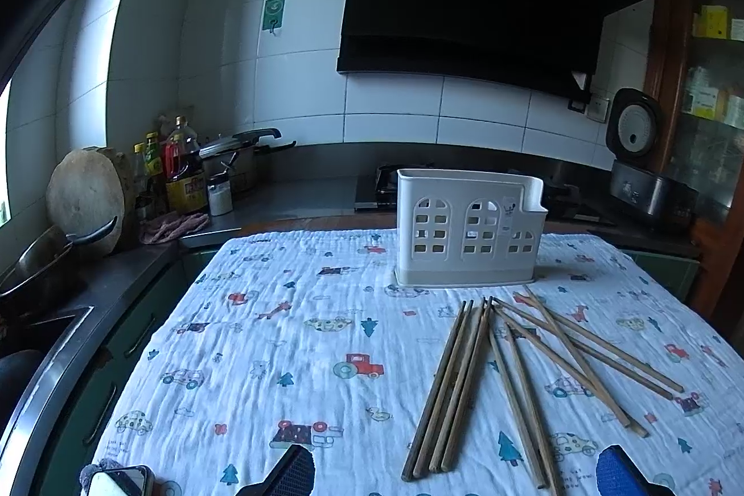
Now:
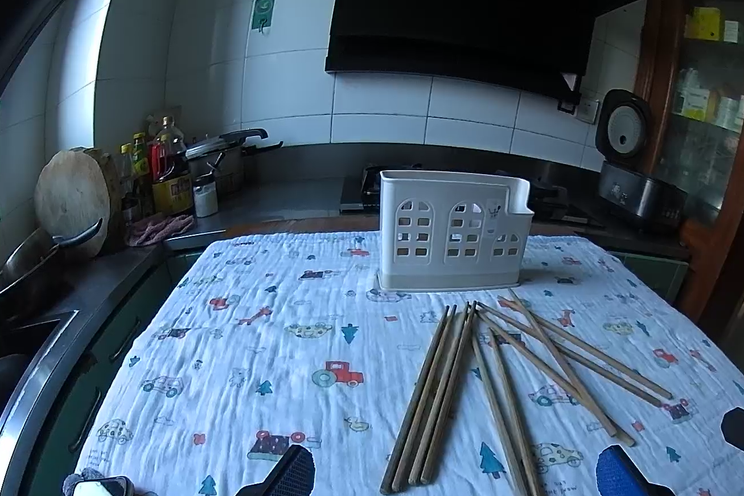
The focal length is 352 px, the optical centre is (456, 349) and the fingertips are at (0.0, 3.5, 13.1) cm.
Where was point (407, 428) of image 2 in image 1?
[427, 419]
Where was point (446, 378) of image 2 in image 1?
[464, 371]
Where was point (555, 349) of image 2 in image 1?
[570, 344]
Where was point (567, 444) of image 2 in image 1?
[583, 434]
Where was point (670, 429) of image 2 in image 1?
[682, 421]
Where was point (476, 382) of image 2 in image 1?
[493, 375]
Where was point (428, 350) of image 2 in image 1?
[446, 343]
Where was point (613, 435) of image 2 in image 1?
[627, 426]
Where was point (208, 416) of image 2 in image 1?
[229, 407]
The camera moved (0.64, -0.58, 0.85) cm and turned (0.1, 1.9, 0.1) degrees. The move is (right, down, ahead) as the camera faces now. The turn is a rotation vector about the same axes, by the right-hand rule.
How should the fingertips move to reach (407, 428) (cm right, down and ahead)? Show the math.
In image 1: (427, 419)
Lens distortion: small
With the camera's turn undone = (427, 419) rotated by (-0.1, -1.9, -0.1) degrees = (415, 420)
Parallax in x = 415 − 407 = 8 px, too small to triangulate
Estimated depth ≈ 25.8 cm
Right of the camera ≈ -3.7 cm
Down from the camera ≈ 5.9 cm
From the fingertips = (right, down, depth) − fingertips = (-3.7, 5.9, 25.8) − (0.0, 3.5, 13.1) = (-3.7, 2.4, 12.7) cm
If I closed now, would that point be between the fingertips? no
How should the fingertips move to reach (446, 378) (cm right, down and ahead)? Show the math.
In image 1: (464, 371)
Lens distortion: small
With the camera's turn undone = (464, 371) rotated by (-0.1, -1.9, -0.1) degrees = (452, 372)
Parallax in x = 452 − 446 = 6 px, too small to triangulate
Estimated depth ≈ 30.3 cm
Right of the camera = (x − centre x) × depth / focal length = (446 − 456) × 30.3 / 352 = -0.9 cm
Down from the camera = (y − centre y) × depth / focal length = (378 − 349) × 30.3 / 352 = 2.5 cm
From the fingertips = (right, down, depth) − fingertips = (-0.9, 2.5, 30.3) − (0.0, 3.5, 13.1) = (-0.9, -1.0, 17.2) cm
If I closed now, would that point be between the fingertips? no
